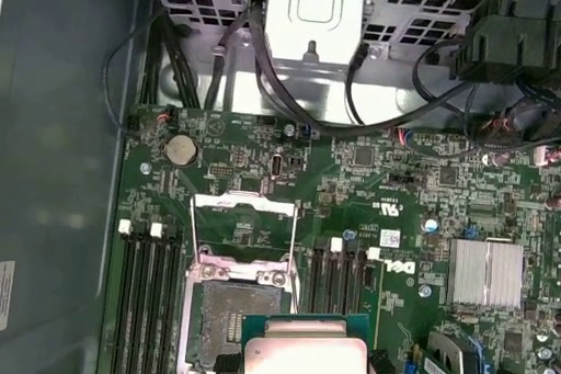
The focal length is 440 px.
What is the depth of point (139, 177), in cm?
29.5
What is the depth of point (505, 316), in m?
0.287
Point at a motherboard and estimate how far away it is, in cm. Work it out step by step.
Pixel: (249, 215)
Opposite edges: (111, 260), (558, 285)
Apparent span = √((558 − 111)² + (285 − 260)²) = 448 px
Physical span ≈ 29.9 cm
Distance from the camera = focal length × physical span ÷ apparent span = 440 × 29.9 ÷ 448 = 29.4 cm
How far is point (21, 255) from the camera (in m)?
0.189
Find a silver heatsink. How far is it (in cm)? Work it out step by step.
Pixel: (484, 268)
Opposite edges: (449, 271), (522, 276)
Apparent span = √((522 − 449)² + (276 − 271)²) = 73 px
Physical span ≈ 4.6 cm
Distance from the camera = focal length × physical span ÷ apparent span = 440 × 4.6 ÷ 73 = 27.7 cm
